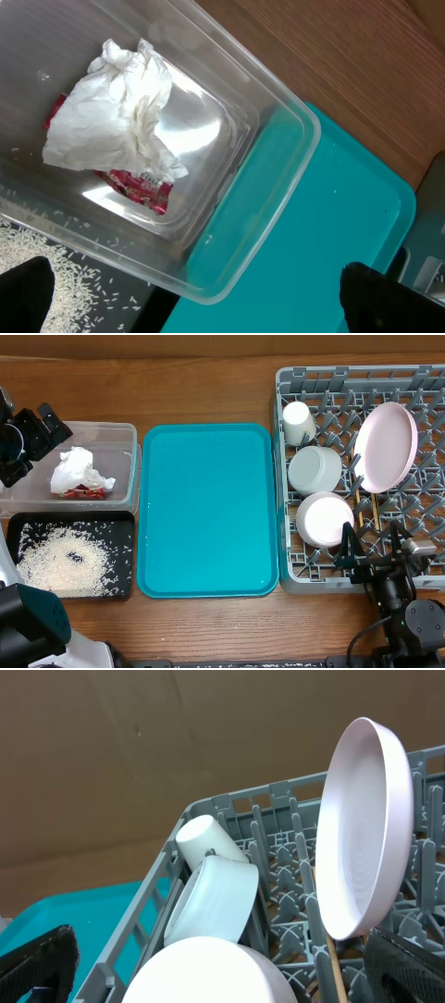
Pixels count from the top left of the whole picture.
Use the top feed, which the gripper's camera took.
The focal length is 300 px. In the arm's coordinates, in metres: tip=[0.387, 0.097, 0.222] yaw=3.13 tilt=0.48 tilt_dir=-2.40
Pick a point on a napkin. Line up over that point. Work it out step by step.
Napkin: pixel (119, 110)
Where the gripper would land: (125, 178)
Gap right in the image ≈ -0.004 m
Gap up in the image ≈ 0.058 m
Image right, in the arm's axes = (cos(yaw), sin(yaw)) = (cos(3.13), sin(3.13)) = (-1.000, 0.012)
Image up, in the arm's axes = (-sin(yaw), cos(yaw)) = (-0.012, -1.000)
Move = gap right × image right + gap up × image up = -0.004 × (-1.000, 0.012) + 0.058 × (-0.012, -1.000) = (0.003, -0.058) m
Target = tip + move = (0.387, 0.097) + (0.003, -0.058) = (0.390, 0.039) m
Distance to move = √(0.003² + (-0.058)²) = 0.058 m
Lined up to begin with (within 0.02 m)? 0.058 ≥ 0.02, so no
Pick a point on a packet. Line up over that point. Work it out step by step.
Packet: pixel (144, 185)
Where the gripper would land: (125, 178)
Gap right in the image ≈ 0.017 m
Gap up in the image ≈ -0.009 m
Image right, in the arm's axes = (cos(yaw), sin(yaw)) = (cos(3.13), sin(3.13)) = (-1.000, 0.012)
Image up, in the arm's axes = (-sin(yaw), cos(yaw)) = (-0.012, -1.000)
Move = gap right × image right + gap up × image up = 0.017 × (-1.000, 0.012) + (-0.009) × (-0.012, -1.000) = (-0.017, 0.009) m
Target = tip + move = (0.387, 0.097) + (-0.017, 0.009) = (0.370, 0.106) m
Distance to move = √((-0.017)² + 0.009²) = 0.019 m
Lined up to begin with (within 0.02 m)? 0.019 < 0.02, so yes
